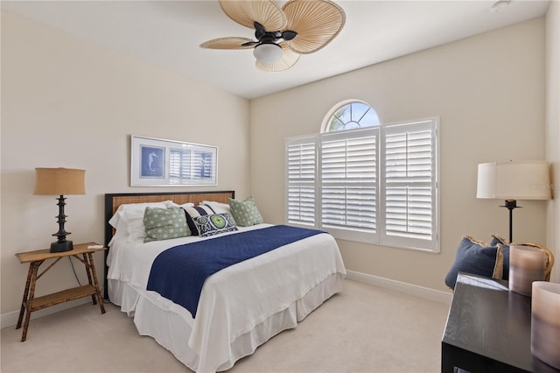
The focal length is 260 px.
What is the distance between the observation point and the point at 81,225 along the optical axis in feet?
9.14

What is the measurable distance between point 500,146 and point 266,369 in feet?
9.45

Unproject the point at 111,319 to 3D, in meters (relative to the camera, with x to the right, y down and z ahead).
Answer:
(-1.61, 1.27, 2.51)

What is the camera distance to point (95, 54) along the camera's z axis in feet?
9.41

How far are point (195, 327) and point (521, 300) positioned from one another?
174cm

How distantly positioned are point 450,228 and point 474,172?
0.63m

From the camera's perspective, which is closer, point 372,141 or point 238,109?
point 372,141

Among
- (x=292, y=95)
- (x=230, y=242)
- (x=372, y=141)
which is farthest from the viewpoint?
(x=292, y=95)

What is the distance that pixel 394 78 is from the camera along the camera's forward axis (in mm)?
3180

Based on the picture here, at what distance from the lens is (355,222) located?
11.5 feet

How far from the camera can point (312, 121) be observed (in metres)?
3.94

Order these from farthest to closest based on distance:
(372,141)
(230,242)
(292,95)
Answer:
(292,95), (372,141), (230,242)

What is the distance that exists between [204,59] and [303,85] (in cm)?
152

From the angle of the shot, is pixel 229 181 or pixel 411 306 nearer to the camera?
pixel 411 306

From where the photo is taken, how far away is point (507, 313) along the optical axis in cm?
103

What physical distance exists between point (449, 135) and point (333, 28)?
5.80 ft

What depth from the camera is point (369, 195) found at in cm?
337

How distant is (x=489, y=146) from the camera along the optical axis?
2602mm

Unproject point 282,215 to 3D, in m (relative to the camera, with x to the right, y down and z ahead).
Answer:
(0.04, 0.48, 4.32)

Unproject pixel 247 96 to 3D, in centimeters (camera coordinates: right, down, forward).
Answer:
(-57, -157, 459)

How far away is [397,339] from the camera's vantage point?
2.19 metres

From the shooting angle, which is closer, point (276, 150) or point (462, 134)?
point (462, 134)

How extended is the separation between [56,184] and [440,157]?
3.78 metres
